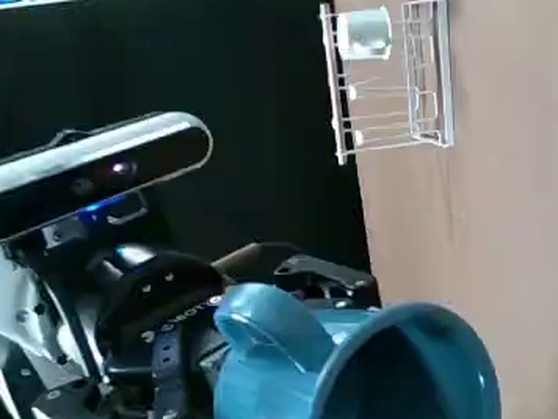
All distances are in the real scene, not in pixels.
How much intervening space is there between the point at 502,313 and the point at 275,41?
3.004 feet

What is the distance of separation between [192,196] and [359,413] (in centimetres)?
136.3

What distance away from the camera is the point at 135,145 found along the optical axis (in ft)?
1.01

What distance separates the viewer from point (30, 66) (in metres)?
1.40

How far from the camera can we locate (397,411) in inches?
7.58

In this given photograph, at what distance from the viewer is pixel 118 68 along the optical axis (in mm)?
1449

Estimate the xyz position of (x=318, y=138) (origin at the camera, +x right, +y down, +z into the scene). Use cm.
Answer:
(10.7, -18.2, 160.1)

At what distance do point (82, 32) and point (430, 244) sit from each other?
90.2cm

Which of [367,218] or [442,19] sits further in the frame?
[367,218]

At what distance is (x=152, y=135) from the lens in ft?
1.03

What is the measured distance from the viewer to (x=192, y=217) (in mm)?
1542

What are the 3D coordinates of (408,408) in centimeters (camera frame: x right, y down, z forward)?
(4.2, 6.5, 19.0)

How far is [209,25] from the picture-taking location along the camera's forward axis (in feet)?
4.91

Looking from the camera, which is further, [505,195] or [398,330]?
[505,195]

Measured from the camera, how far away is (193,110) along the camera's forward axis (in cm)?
150.9

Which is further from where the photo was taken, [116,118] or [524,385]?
[116,118]

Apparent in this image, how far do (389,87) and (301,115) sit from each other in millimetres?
411

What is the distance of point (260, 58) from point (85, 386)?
1.34 metres

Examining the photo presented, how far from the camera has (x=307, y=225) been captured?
5.324 feet

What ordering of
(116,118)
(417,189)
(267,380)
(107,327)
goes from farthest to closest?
(116,118) → (417,189) → (107,327) → (267,380)

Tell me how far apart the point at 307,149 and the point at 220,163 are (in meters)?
0.23

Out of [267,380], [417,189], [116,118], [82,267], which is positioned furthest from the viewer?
[116,118]

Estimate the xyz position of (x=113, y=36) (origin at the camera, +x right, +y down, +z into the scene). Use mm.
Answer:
(-372, -389, 1439)
